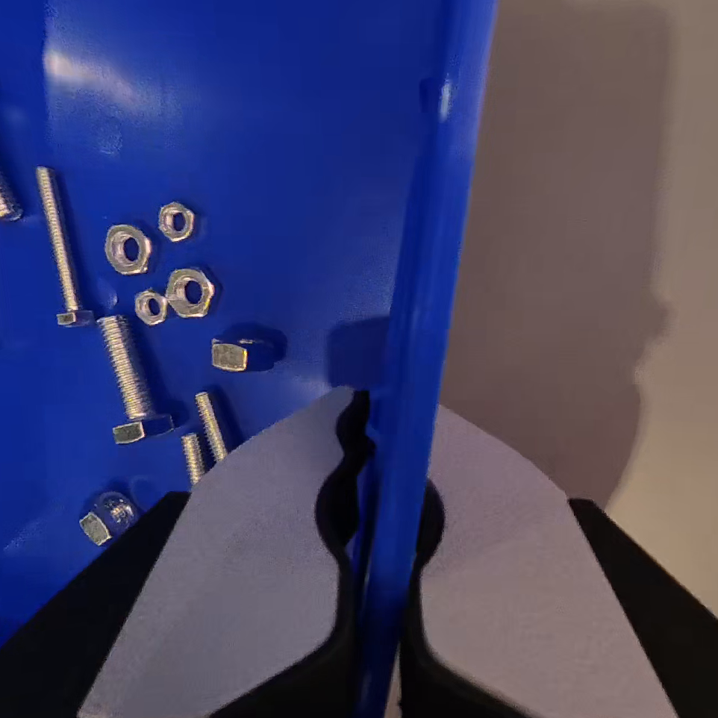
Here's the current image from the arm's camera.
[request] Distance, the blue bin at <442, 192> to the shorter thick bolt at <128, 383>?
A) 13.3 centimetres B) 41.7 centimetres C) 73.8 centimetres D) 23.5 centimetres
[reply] A) 13.3 centimetres
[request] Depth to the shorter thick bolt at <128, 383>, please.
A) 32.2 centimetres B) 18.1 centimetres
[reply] B) 18.1 centimetres
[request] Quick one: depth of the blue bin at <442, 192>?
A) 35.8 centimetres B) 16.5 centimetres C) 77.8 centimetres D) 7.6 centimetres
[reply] D) 7.6 centimetres
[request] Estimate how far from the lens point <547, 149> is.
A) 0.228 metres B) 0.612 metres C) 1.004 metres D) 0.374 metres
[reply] A) 0.228 metres
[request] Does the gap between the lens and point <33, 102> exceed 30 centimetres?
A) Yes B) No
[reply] B) No
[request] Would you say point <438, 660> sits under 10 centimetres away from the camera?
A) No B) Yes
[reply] B) Yes
